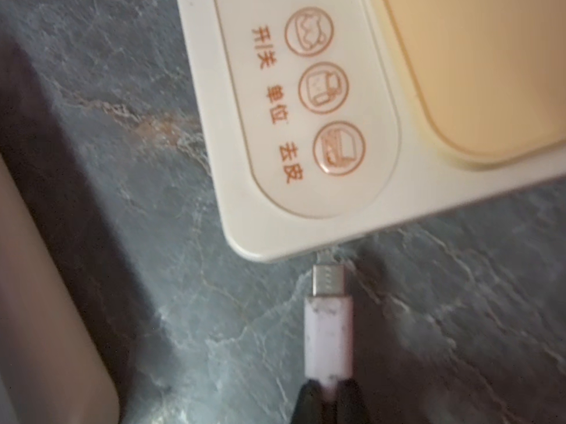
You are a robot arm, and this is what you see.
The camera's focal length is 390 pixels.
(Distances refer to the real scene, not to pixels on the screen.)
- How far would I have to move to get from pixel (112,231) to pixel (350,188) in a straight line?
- 7.7cm.
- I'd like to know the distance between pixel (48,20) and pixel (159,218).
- 7.8cm.
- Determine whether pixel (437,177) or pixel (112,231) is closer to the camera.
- Pixel (437,177).
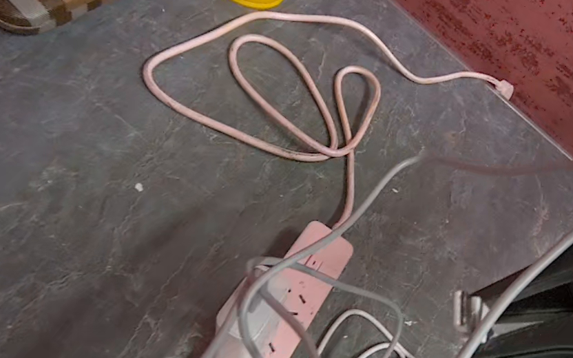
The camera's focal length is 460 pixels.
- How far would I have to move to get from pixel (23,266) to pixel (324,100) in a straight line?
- 30.0cm.
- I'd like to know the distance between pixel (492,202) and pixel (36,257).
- 42.5cm.
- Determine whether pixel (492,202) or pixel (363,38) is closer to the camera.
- Pixel (492,202).
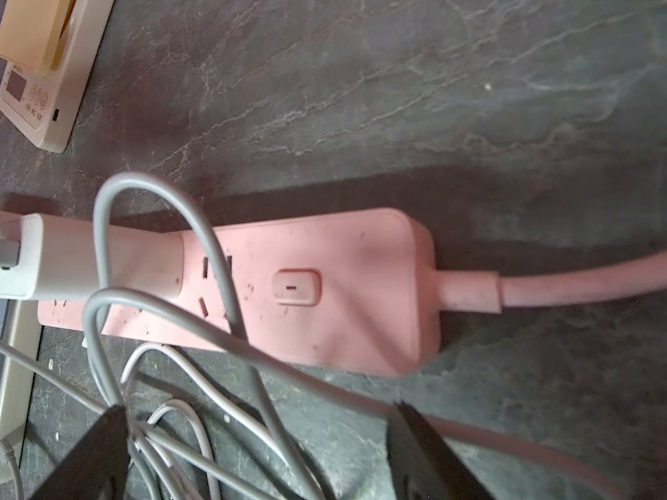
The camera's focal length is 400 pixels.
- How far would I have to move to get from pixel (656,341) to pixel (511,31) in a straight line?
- 8.9cm.
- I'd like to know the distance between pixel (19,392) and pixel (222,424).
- 19.1cm.
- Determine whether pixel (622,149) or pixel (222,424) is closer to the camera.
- Pixel (622,149).
